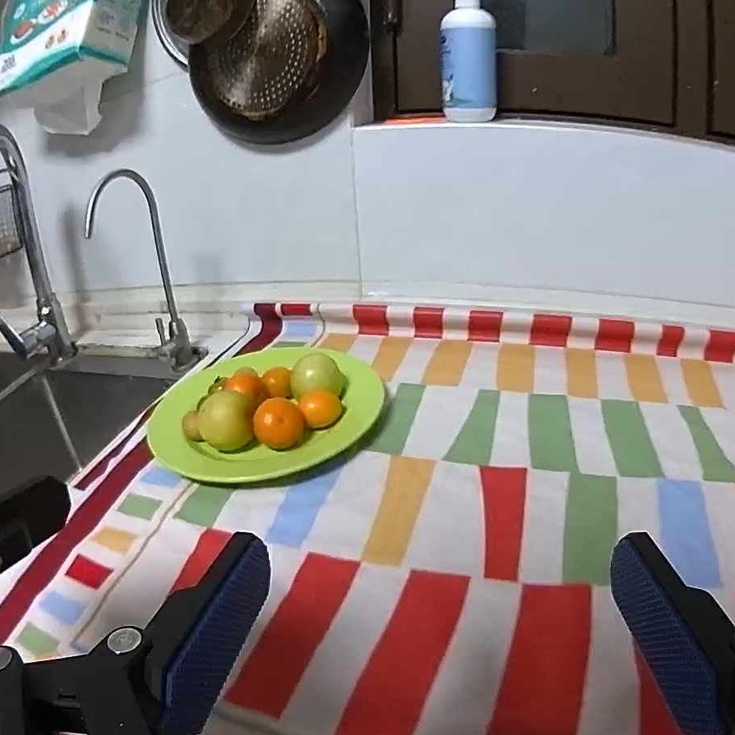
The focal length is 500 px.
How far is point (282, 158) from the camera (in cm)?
52.4
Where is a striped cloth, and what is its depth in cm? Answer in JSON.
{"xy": [443, 708], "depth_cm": 21.3}
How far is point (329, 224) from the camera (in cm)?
56.1
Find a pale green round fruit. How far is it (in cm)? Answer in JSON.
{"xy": [317, 370], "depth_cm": 43.5}
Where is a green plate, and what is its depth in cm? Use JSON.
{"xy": [196, 462], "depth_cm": 36.2}
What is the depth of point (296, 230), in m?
0.571
